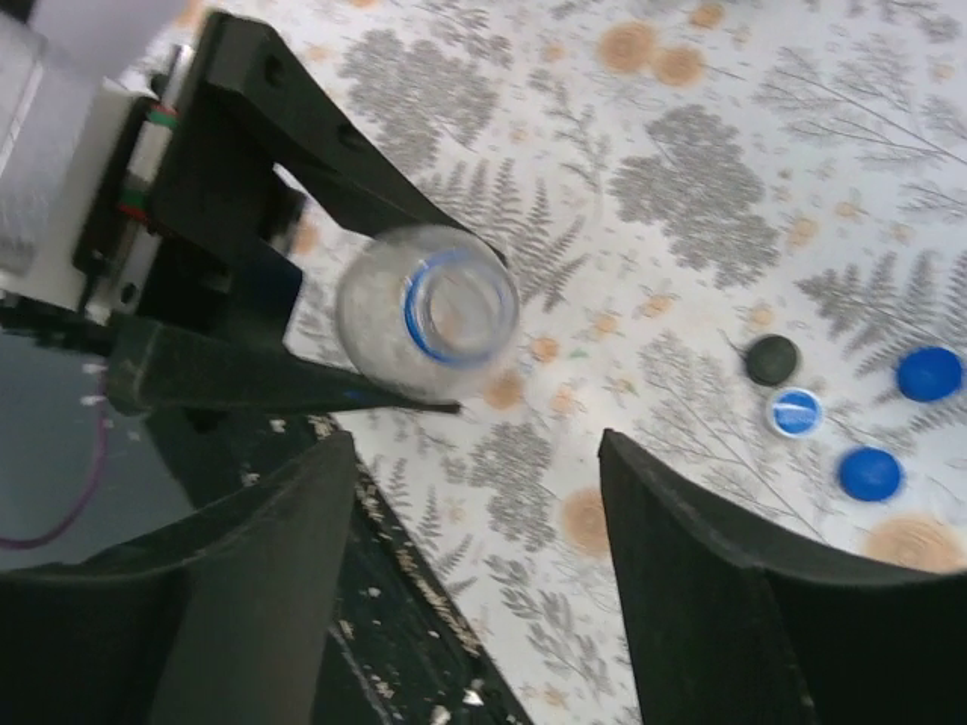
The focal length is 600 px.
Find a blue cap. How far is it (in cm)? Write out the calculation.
Pixel: (931, 370)
Edge pixels: (926, 348), (934, 400)
Apparent size = sqrt((934 - 926)^2 + (400 - 348)^2) = 53 px
Physical size ≈ 2.8 cm
Depth = focal length * physical size / apparent size = 600 * 2.8 / 53 = 31.7 cm
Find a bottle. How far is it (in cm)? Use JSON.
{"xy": [428, 302], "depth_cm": 15.2}
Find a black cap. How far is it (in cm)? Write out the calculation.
Pixel: (771, 358)
Edge pixels: (771, 336), (771, 385)
Apparent size = 385 - 336 = 49 px
Physical size ≈ 2.9 cm
Depth = focal length * physical size / apparent size = 600 * 2.9 / 49 = 35.5 cm
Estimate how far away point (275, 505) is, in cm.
9.5
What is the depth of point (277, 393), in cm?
18.4
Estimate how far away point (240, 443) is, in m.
0.475
